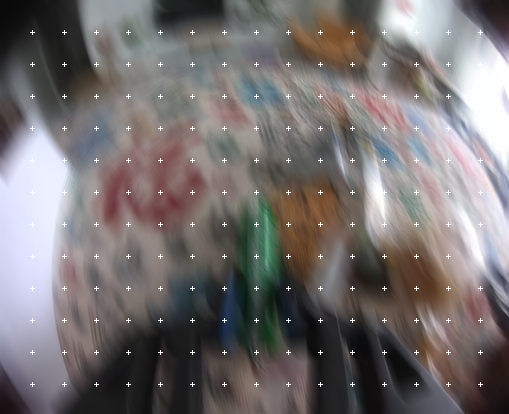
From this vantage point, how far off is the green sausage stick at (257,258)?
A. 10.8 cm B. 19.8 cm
A
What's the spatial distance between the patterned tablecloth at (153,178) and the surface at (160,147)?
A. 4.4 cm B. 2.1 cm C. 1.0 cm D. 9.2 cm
A
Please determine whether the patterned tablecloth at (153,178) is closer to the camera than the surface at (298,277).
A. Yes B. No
B
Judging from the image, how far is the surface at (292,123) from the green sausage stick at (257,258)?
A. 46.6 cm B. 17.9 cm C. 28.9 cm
B
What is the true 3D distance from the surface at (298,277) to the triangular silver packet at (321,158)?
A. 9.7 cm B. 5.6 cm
A
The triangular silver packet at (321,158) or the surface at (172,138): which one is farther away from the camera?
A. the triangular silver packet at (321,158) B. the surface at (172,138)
B
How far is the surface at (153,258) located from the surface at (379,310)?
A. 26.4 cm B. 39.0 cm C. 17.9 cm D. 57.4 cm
C
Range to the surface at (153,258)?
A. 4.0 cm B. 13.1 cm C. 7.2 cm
B
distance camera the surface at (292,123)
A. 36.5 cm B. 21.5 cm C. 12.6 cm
B
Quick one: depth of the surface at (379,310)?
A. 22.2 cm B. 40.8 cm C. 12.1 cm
C
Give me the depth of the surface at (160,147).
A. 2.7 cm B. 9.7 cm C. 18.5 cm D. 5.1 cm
C
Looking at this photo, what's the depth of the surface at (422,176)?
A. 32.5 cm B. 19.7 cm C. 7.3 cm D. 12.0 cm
B
